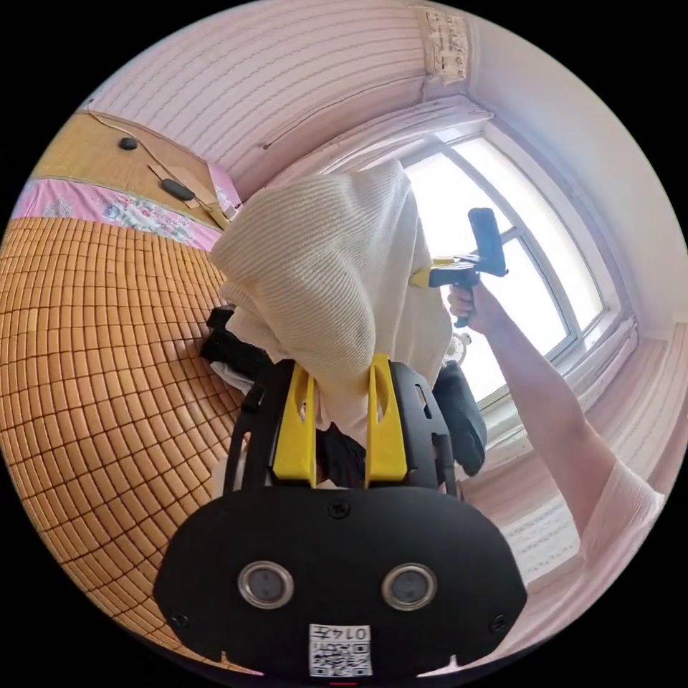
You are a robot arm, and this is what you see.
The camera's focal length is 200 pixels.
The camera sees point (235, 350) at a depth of 342 millimetres.
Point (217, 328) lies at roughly 330 millimetres from the camera.
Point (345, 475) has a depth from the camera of 409 millimetres.
